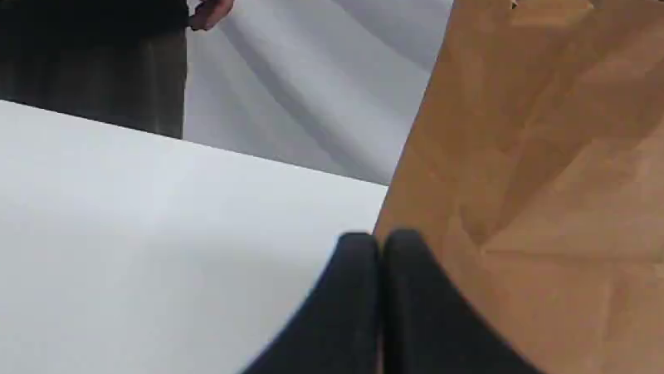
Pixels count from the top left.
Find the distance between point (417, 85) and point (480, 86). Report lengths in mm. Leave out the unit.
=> 938
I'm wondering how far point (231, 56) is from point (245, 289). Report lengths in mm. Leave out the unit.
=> 837
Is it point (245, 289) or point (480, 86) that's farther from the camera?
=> point (245, 289)
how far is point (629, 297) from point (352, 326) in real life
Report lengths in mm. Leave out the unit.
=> 297
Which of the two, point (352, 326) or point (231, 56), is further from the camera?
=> point (231, 56)
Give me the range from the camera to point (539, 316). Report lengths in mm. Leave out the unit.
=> 356
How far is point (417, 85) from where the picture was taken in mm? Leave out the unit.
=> 1278
